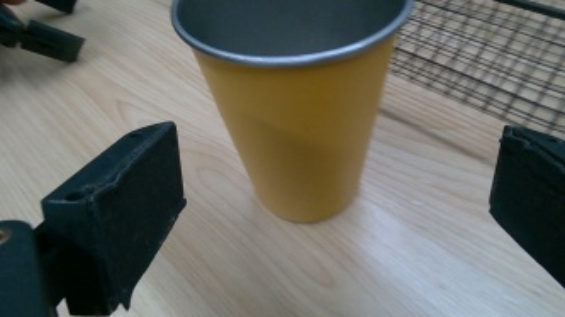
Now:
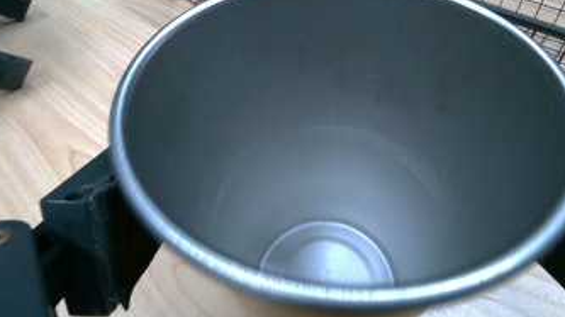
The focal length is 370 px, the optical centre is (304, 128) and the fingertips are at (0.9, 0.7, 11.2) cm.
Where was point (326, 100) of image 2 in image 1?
[298, 30]
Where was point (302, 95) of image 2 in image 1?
[282, 27]
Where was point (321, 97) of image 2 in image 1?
[294, 28]
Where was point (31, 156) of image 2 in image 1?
[88, 105]
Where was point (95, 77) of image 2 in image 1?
[132, 51]
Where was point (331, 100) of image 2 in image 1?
[301, 30]
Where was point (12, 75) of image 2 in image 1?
[71, 50]
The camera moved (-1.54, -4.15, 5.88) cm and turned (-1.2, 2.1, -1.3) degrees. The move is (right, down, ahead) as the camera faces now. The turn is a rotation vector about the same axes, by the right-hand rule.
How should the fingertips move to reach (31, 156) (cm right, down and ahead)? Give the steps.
Match in image 1: (88, 105)
Lens distortion: small
Corrected for the turn = (88, 105) rotated by (1.2, -2.1, 1.3) degrees = (70, 91)
Shift in y = 91 - 156 = -65 px
Pixels from centre = 91 - 128 = -37 px
Depth = (focal length · move down - pixels from centre · move ahead) / shift = (370 · (-4.15) - (-37) · 5.88) / (-65) = (-1535.5 - (-217.56)) / (-65) = -1317.94 / (-65) = 20.3 cm
Right of the camera ≈ -15.2 cm
Down from the camera ≈ 1.6 cm
Offset = (right, down, depth) - fingertips = (-15.2, 1.6, 20.3) - (0.9, 0.7, 11.2) = (-16.1, 0.9, 9.1) cm
Between the fingers? no
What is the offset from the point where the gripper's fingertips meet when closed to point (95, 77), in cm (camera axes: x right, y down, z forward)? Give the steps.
Match in image 1: (132, 51)
Lens distortion: small
Corrected for the turn = (132, 51) rotated by (1.2, -2.1, 1.3) degrees = (116, 37)
Shift in y = 37 - 77 = -40 px
Pixels from centre = 37 - 128 = -91 px
Depth = (focal length · move down - pixels from centre · move ahead) / shift = (370 · (-4.15) - (-91) · 5.88) / (-40) = (-1535.5 - (-535.08)) / (-40) = -1000.42 / (-40) = 25.0 cm
Right of the camera = (x - centre x) · depth / focal length = (95 - 304) · 25.0 / 370 = -14.1 cm
Down from the camera = (y - centre y) · depth / focal length = (77 - 128) · 25.0 / 370 = -3.4 cm
Offset = (right, down, depth) - fingertips = (-14.1, -3.4, 25.0) - (0.9, 0.7, 11.2) = (-15.0, -4.1, 13.8) cm
Between the fingers? no
